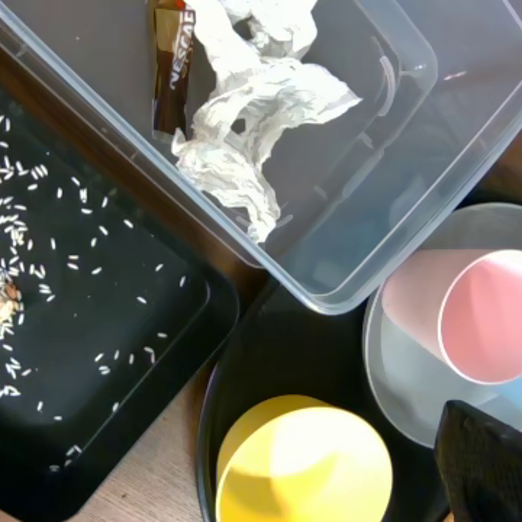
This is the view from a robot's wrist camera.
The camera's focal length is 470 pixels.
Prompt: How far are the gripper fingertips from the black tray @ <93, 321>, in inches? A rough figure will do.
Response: 9in

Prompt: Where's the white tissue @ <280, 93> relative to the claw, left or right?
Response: right

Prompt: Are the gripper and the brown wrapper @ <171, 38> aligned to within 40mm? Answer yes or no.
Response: no

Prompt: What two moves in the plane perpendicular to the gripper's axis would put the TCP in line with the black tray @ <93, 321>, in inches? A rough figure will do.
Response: left: 3in, down: 4in

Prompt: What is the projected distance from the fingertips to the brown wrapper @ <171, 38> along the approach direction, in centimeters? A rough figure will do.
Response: 21cm

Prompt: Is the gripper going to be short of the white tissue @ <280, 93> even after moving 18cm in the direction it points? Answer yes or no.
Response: yes

